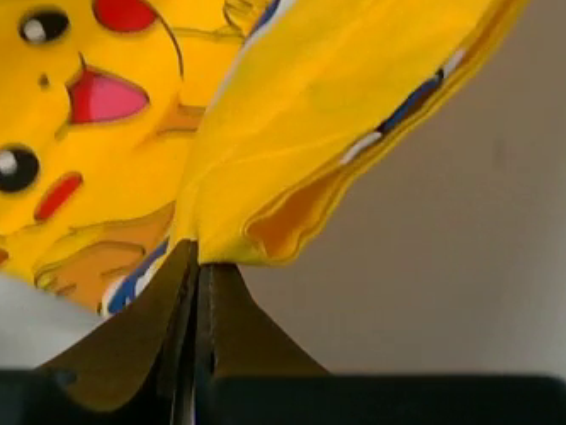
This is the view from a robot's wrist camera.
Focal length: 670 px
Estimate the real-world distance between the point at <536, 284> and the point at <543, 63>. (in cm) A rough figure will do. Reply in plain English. Going straight from the point at <536, 284> to the point at <543, 63> covers 13 cm.
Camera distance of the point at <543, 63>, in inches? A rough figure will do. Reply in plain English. Along the camera's viewing axis, the point at <543, 63> is 16 in out.
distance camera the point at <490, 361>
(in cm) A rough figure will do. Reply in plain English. Relative to the camera, the point at <490, 361> sits at a depth of 39 cm.
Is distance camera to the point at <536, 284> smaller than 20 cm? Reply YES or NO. NO
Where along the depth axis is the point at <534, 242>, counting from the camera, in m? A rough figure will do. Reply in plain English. The point at <534, 242> has a depth from the camera of 0.39 m.
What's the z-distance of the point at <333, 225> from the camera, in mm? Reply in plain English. The camera is separated from the point at <333, 225> by 454 mm.
